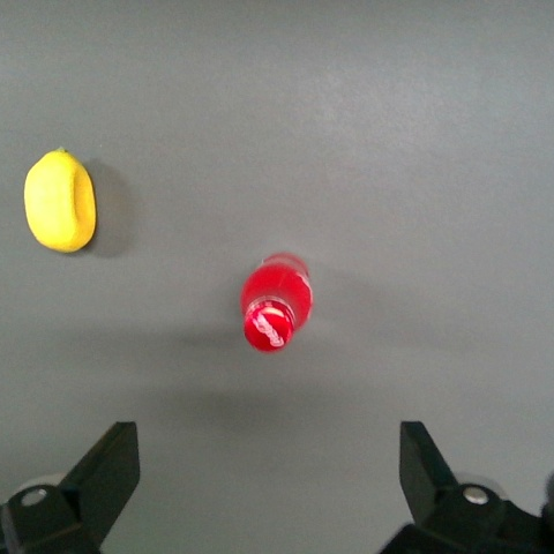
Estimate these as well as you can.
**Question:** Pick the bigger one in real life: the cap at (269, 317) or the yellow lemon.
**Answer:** yellow lemon

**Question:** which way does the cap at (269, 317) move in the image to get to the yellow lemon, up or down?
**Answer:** up

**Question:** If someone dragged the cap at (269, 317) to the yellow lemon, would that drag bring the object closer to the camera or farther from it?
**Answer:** farther

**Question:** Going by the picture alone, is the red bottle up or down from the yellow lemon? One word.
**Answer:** down

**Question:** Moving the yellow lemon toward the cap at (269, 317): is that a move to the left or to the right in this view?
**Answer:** right

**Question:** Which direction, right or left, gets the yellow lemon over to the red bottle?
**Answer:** right

